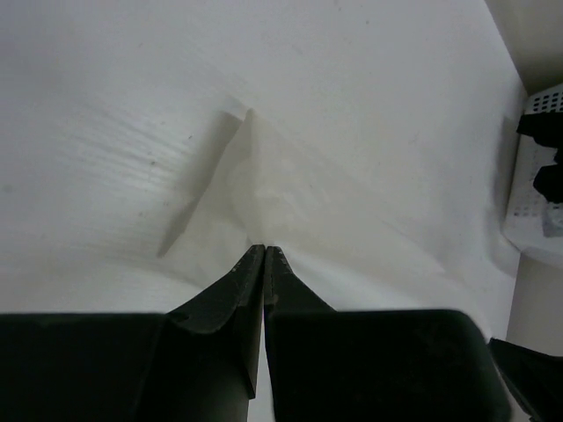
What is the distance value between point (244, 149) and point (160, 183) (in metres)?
0.064

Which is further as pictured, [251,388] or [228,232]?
[228,232]

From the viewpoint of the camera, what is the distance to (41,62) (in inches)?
6.15

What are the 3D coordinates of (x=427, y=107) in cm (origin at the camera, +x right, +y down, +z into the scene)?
(17.6, -12.6, 39.5)

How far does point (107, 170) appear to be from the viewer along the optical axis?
7.04 inches

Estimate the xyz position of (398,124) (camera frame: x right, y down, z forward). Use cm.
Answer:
(12.9, -9.6, 35.8)

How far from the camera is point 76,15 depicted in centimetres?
16.4

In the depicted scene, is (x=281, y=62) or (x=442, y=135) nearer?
(x=281, y=62)

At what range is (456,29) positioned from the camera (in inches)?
16.87

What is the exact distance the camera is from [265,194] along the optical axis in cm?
24.9

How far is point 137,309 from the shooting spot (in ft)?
0.640

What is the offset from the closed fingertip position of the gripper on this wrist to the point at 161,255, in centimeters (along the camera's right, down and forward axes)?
(-6.2, 0.7, 5.2)

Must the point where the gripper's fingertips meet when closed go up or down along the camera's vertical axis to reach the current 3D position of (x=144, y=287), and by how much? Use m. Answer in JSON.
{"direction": "down", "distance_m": 0.024}

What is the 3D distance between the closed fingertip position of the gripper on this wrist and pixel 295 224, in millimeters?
123

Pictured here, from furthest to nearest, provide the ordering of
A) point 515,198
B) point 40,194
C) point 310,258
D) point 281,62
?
point 515,198 → point 310,258 → point 281,62 → point 40,194

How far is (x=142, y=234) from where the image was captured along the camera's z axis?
0.193 meters

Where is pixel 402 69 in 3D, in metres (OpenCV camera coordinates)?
(0.133, -0.153, 0.354)

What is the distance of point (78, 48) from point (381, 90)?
0.263m

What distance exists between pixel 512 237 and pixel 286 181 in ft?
1.771

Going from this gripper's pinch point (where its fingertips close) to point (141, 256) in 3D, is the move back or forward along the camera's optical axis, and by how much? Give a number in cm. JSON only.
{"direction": "forward", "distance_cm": 4.4}

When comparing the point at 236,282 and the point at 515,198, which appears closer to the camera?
the point at 236,282

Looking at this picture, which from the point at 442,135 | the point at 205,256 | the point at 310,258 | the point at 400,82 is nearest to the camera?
the point at 205,256

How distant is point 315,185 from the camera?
0.926 feet

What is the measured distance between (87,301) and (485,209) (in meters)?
0.574

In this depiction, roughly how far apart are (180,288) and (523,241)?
61.2 cm

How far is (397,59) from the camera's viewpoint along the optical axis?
34.6 cm

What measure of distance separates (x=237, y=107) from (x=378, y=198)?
18.2 cm
